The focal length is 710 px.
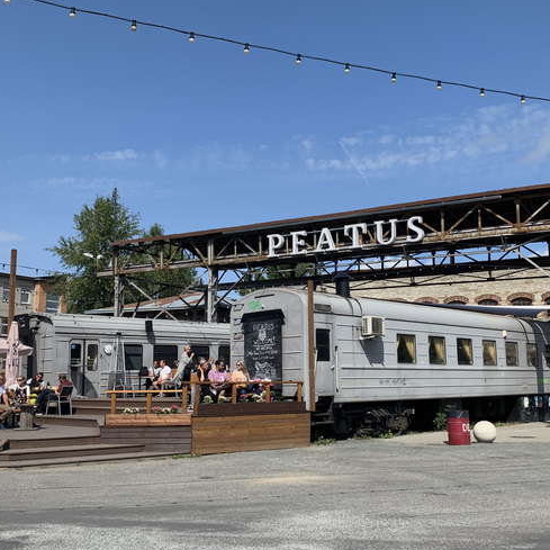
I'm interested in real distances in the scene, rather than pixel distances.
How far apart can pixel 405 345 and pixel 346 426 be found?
2720 mm

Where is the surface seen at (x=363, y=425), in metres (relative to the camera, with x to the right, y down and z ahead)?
(2.23, 3.78, 17.67)

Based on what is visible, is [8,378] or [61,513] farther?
[8,378]

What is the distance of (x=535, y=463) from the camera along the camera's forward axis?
1228cm

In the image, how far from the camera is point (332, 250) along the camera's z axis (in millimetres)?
26245

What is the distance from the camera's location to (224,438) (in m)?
14.7

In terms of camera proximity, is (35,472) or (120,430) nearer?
(35,472)

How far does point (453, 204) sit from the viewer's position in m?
23.6

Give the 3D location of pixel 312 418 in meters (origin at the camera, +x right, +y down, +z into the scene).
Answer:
(0.86, 3.33, 16.34)

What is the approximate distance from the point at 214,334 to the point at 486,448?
11.1m

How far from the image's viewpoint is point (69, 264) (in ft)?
163

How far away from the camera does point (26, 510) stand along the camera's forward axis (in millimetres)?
8828

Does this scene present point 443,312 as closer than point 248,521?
No

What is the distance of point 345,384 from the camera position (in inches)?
658

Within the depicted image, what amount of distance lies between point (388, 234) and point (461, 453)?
14.0m

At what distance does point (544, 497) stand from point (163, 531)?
501 centimetres

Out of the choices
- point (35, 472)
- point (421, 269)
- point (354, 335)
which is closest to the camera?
point (35, 472)

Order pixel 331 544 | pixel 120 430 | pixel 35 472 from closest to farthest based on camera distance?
pixel 331 544, pixel 35 472, pixel 120 430

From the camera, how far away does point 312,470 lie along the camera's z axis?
12036mm

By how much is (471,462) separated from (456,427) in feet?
9.78

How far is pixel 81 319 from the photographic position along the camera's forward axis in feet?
70.2

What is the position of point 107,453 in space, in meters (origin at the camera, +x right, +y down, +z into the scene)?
(-3.28, 3.51, 13.93)

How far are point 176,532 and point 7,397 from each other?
408 inches
